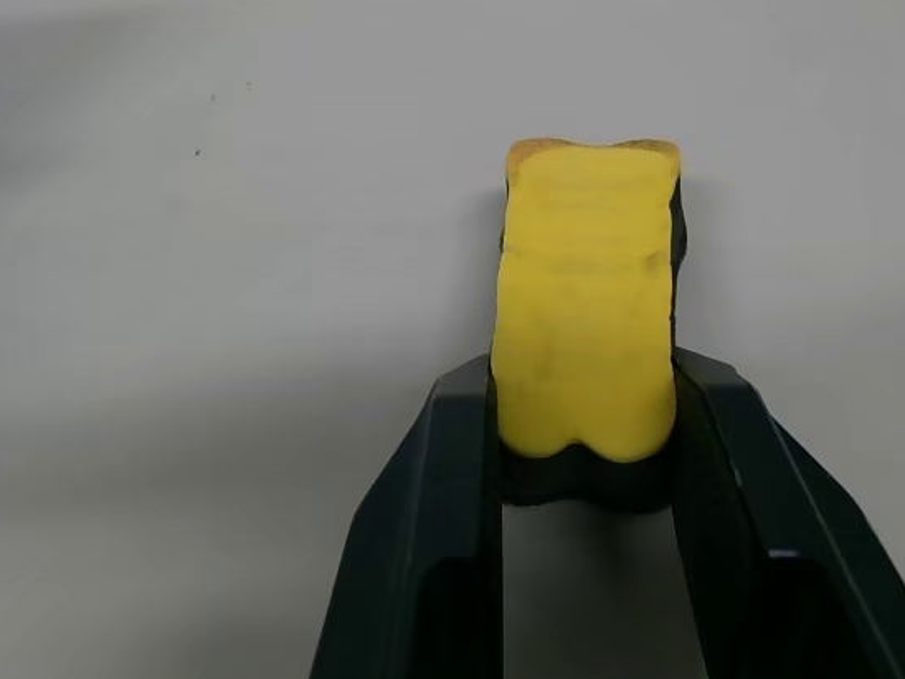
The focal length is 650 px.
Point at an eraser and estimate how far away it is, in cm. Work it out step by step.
Position in the image: (585, 319)
Endpoints: (495, 317), (675, 327)
Span in the image = √((675 - 495)² + (327 - 317)²) = 180 px
Physical span ≈ 2.5 cm
Depth = focal length · physical span / span in the image = 650 · 2.5 / 180 = 9.0 cm
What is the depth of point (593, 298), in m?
0.091
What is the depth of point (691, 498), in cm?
7.9
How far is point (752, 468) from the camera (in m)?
0.067
